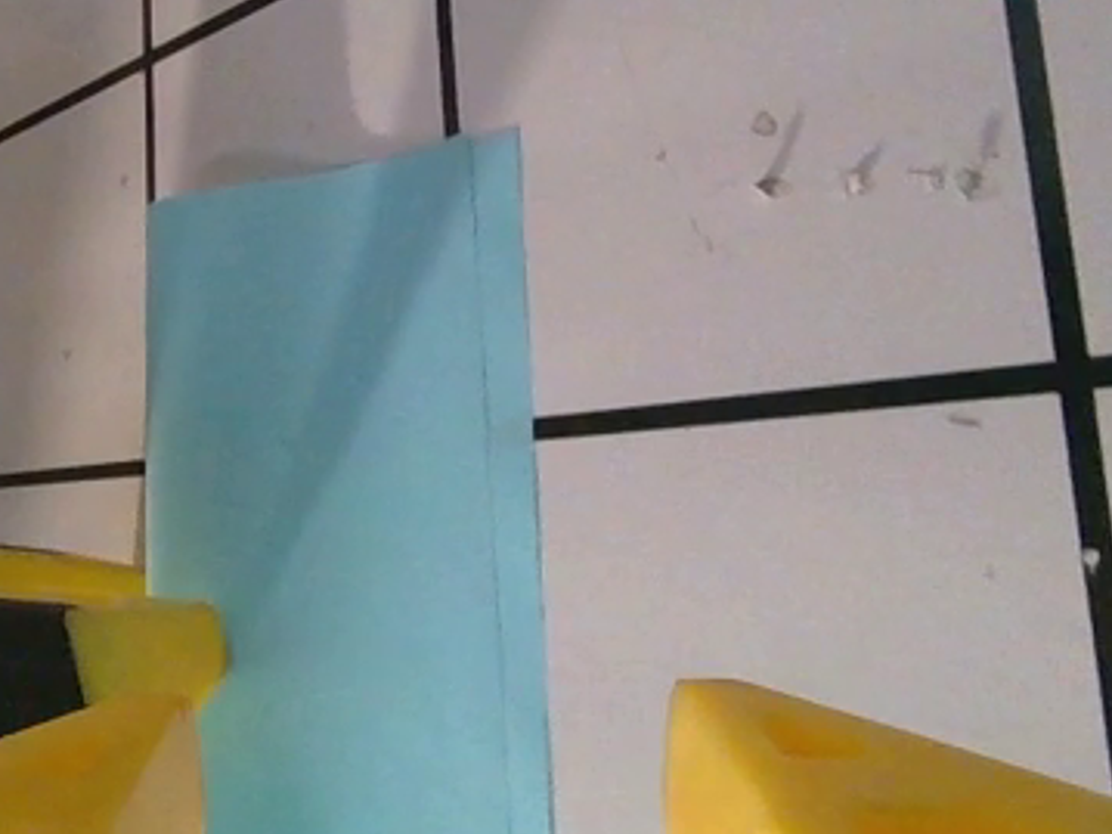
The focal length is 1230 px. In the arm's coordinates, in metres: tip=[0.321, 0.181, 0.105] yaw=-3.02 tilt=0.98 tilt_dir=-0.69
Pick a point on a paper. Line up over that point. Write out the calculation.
Paper: pixel (342, 572)
Going straight down, the gripper lands at: (947, 651)
Offset right in the picture ≈ -0.117 m
Offset up in the picture ≈ 0.009 m
Picture right, in the arm's axes = (cos(yaw), sin(yaw)) = (cos(-3.02), sin(-3.02)) = (-0.993, -0.121)
Picture up, in the arm's axes = (-sin(yaw), cos(yaw)) = (0.121, -0.993)
Move = offset right * picture right + offset up * picture up = -0.117 * (-0.993, -0.121) + 0.009 * (0.121, -0.993) = (0.117, 0.005) m
New position = tip + move = (0.321, 0.181) + (0.117, 0.005) = (0.438, 0.186) m
Length of the move = sqrt(0.117^2 + 0.005^2) = 0.117 m
Lined up to begin with (within 0.02 m)? 0.117 >= 0.02, so no
